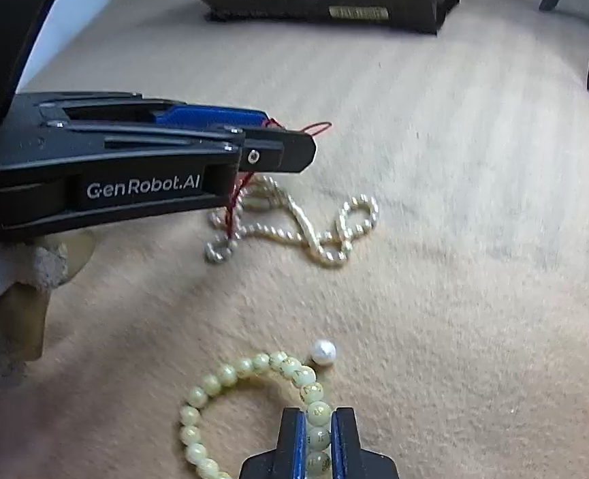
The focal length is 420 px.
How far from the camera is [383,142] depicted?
0.208 metres

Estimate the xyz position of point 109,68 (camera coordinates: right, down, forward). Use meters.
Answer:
(-0.183, -0.178, 0.368)

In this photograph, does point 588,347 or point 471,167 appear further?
point 471,167

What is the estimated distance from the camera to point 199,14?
1.279ft

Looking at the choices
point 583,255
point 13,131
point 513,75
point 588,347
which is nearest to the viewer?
point 13,131

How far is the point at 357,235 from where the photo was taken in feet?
0.579

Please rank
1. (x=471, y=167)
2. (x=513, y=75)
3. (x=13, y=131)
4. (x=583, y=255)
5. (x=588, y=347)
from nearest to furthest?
(x=13, y=131) → (x=588, y=347) → (x=583, y=255) → (x=471, y=167) → (x=513, y=75)

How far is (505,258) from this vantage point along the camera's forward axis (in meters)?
0.153

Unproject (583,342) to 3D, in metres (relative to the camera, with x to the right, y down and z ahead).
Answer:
(0.107, 0.034, 0.125)

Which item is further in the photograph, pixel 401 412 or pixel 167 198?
pixel 401 412

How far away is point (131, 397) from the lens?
0.158 metres

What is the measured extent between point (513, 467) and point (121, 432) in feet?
0.497

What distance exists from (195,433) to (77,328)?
9.1cm

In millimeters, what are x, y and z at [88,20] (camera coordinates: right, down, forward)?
(-301, -336, 507)

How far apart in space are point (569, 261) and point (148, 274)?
0.189 m

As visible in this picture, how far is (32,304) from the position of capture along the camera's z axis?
0.397 ft

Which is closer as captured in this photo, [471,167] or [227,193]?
[227,193]

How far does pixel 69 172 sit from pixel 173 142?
0.110 feet

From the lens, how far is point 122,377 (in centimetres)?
16.5

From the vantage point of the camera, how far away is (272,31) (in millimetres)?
319

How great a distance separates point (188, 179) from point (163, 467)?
0.353ft

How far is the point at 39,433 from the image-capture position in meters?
0.160

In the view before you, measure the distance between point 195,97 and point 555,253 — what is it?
24.3cm
